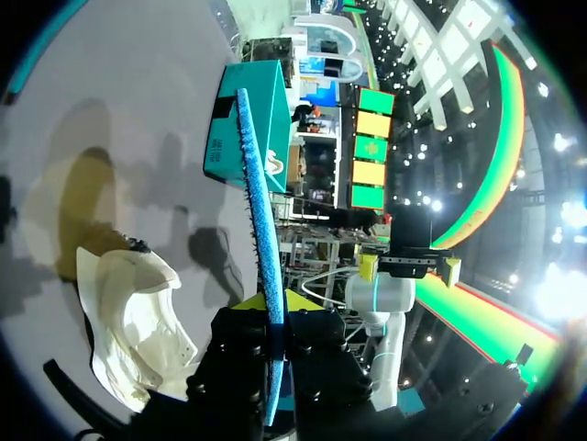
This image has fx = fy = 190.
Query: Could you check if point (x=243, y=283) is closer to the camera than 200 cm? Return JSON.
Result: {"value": true}
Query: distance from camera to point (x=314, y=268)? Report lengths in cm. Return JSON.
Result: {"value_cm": 243.1}
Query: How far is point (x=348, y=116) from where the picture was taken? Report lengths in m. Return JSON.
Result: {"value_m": 5.748}
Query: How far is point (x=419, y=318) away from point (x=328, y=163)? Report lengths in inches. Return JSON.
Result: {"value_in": 217.7}
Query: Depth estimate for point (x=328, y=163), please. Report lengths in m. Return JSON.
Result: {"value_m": 5.984}
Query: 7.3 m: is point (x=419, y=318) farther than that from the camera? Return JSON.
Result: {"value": false}
